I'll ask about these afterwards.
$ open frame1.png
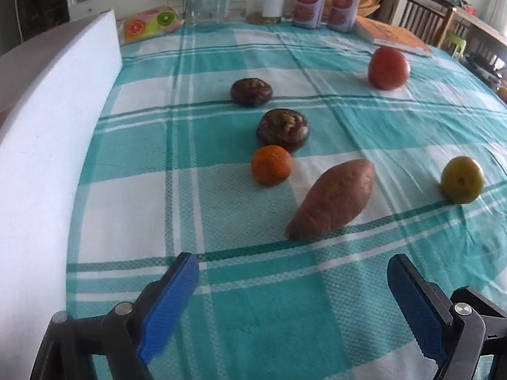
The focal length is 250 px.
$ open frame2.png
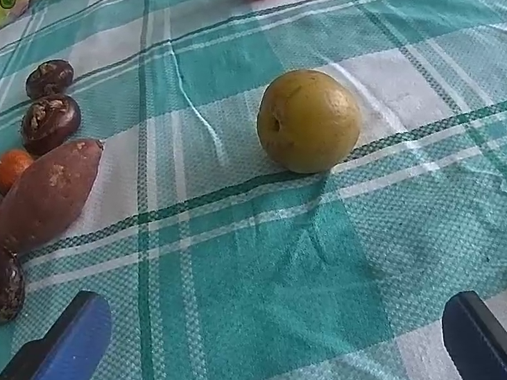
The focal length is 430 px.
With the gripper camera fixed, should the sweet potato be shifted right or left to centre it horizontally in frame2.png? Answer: right
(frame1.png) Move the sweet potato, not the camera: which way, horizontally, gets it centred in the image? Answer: left
